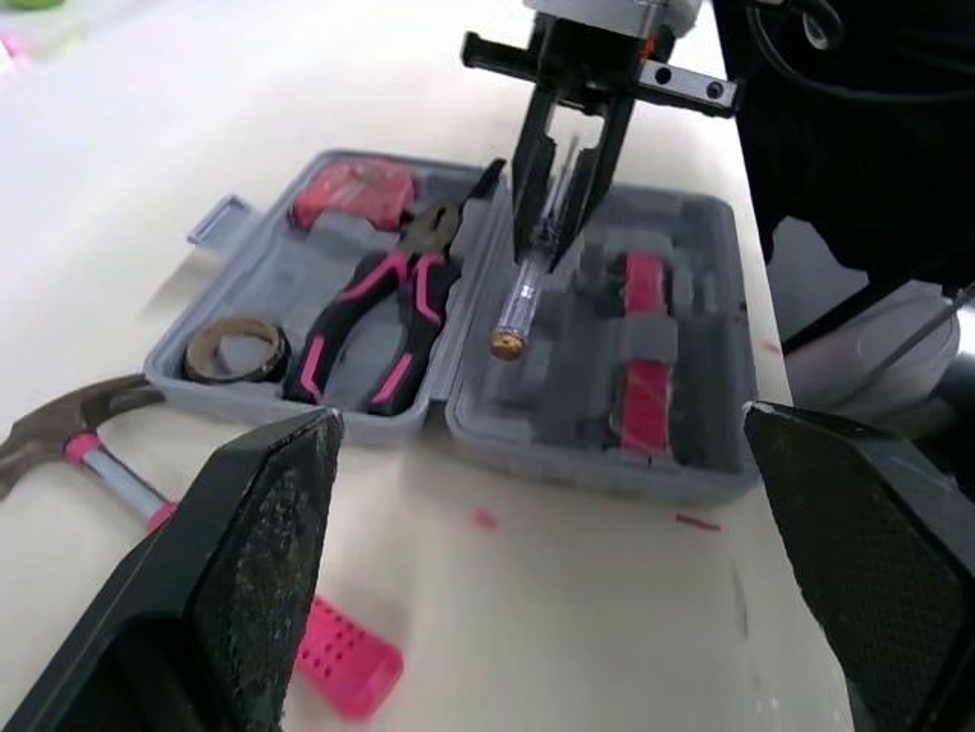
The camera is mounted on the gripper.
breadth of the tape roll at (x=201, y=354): 2in
